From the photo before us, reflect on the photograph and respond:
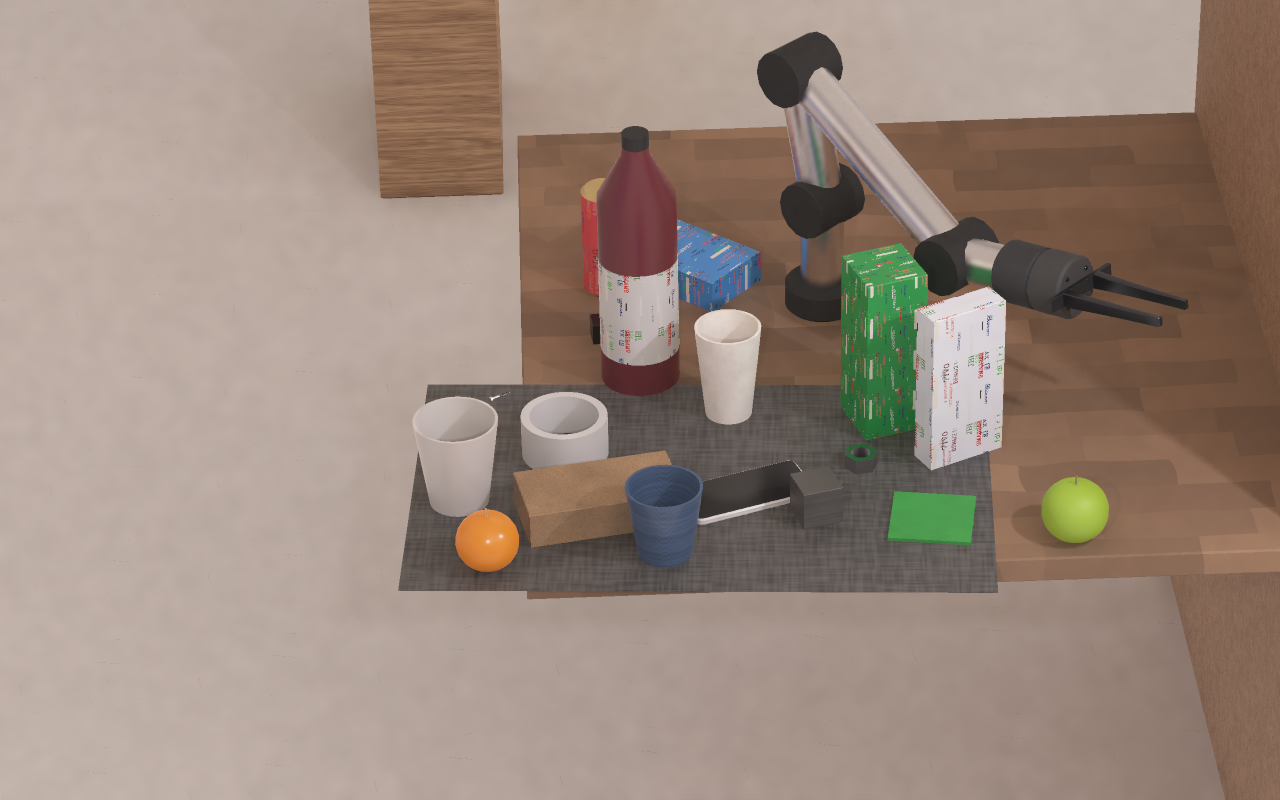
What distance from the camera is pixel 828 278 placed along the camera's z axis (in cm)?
476.9

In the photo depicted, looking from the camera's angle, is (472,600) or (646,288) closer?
(646,288)

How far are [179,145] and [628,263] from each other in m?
2.16

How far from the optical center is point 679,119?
21.743 ft

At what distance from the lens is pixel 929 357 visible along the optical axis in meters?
4.45

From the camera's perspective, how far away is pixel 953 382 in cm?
447.4

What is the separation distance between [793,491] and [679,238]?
528 millimetres

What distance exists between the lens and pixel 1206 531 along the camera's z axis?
4414 millimetres

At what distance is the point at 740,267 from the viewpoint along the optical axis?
4.82m

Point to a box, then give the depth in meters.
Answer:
(880, 338), 4.507 meters

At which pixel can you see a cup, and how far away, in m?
(664,513), 4.327 m

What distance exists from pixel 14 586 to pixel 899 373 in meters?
1.55

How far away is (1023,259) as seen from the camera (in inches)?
176.60

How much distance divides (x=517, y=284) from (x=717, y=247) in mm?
1387

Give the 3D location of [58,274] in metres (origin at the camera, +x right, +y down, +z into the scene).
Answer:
(-0.872, -0.188, 6.263)

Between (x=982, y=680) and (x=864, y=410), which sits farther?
(x=982, y=680)

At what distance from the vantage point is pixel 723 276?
188.89 inches

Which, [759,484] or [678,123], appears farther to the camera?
[678,123]

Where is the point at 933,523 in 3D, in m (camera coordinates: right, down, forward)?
(0.311, 0.131, 4.430)
